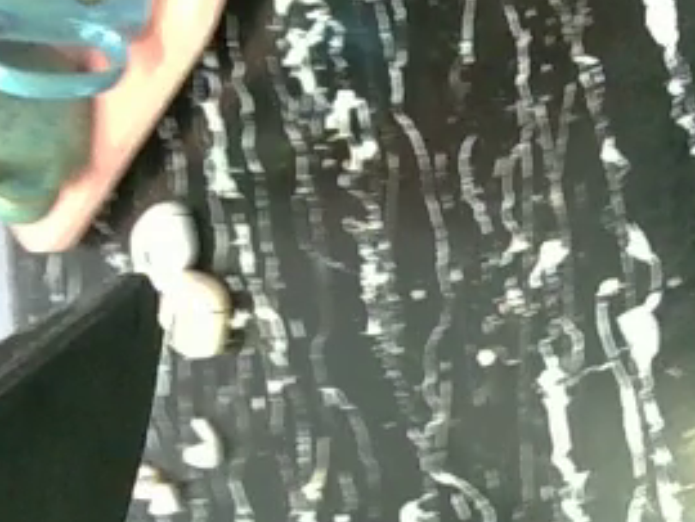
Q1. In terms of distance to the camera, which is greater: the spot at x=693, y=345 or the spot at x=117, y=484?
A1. the spot at x=693, y=345

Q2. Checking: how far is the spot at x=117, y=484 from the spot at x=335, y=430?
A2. 14.2 inches

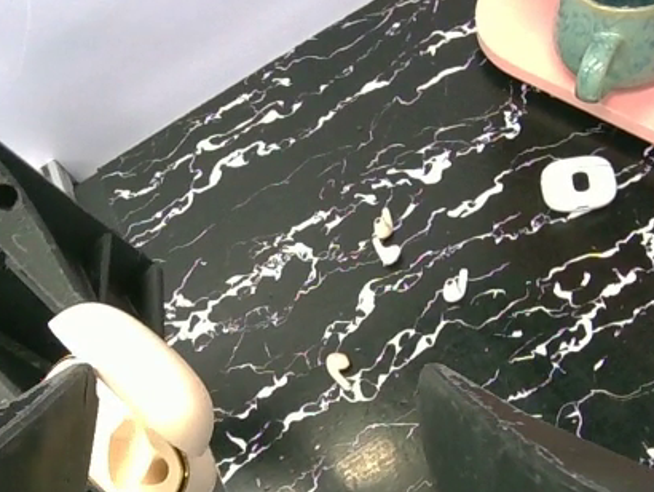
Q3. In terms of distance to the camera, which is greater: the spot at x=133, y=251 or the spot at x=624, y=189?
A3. the spot at x=624, y=189

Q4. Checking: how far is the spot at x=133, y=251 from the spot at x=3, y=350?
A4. 2.3 inches

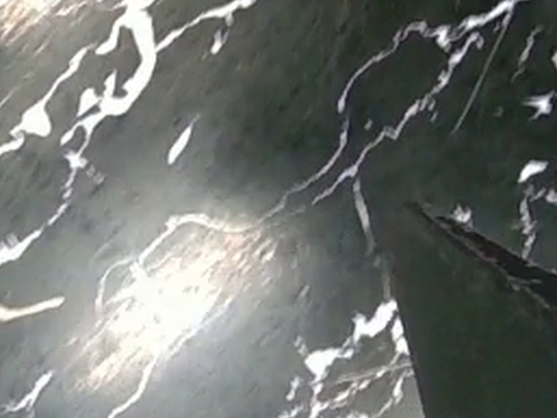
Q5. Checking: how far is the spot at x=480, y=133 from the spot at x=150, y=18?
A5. 3.4 inches

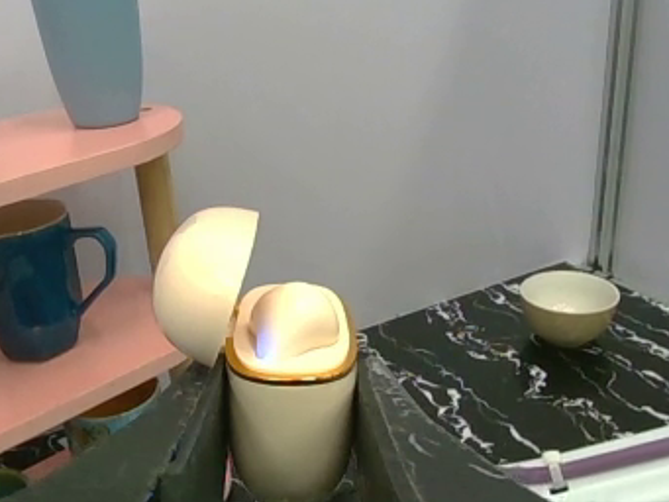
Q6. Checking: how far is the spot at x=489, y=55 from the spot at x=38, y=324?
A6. 25.6 inches

